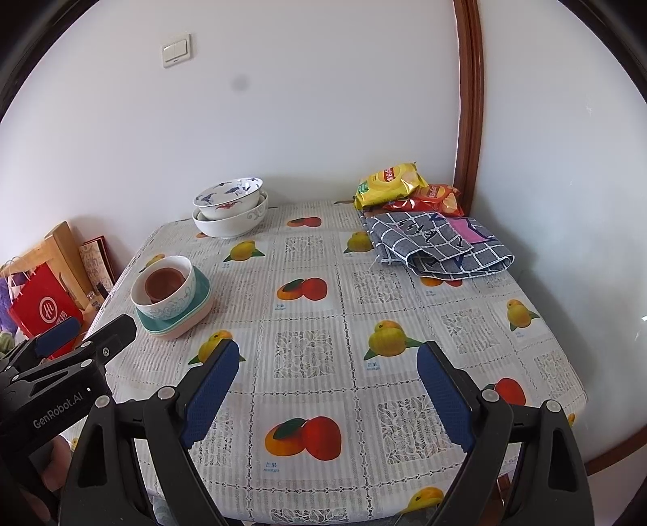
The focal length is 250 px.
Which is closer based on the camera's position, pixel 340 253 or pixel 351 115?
pixel 340 253

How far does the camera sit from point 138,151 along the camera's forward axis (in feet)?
1.726

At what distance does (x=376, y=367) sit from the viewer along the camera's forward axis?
0.974 feet

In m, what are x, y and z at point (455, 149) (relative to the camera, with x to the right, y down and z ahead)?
(0.400, -0.399, 0.636)

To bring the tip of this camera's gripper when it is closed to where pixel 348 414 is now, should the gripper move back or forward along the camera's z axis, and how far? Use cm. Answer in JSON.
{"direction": "forward", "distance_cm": 12.3}

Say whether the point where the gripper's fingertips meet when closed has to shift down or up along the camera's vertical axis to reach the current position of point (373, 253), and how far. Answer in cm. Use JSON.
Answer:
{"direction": "up", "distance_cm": 8.3}

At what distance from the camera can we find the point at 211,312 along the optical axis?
383 mm

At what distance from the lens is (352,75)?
495 mm

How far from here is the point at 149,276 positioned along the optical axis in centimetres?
34.0

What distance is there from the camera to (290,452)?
8.56 inches

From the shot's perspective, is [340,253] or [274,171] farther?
[274,171]

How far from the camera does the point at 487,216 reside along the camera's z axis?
0.621 meters

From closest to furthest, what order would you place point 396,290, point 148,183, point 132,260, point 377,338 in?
point 377,338
point 396,290
point 132,260
point 148,183

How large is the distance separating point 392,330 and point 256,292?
232mm

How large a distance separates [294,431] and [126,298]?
1.494 feet

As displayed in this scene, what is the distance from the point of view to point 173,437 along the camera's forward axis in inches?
2.06

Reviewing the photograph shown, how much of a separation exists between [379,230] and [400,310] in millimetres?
161

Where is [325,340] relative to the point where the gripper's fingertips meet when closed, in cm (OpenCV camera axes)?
(-0.6, 5.1, 20.7)

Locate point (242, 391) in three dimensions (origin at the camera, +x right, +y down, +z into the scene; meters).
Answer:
(-0.107, 0.144, 0.275)

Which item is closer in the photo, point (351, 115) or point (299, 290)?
point (299, 290)

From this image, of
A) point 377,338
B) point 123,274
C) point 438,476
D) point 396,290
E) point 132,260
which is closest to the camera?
point 438,476

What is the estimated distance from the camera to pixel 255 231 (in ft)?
1.907

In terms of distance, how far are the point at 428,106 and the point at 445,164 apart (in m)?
0.197

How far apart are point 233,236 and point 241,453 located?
0.455 m

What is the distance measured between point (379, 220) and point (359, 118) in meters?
0.331

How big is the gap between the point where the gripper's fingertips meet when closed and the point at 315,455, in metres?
0.177

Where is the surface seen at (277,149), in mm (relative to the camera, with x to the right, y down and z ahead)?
(-138, -344, 606)
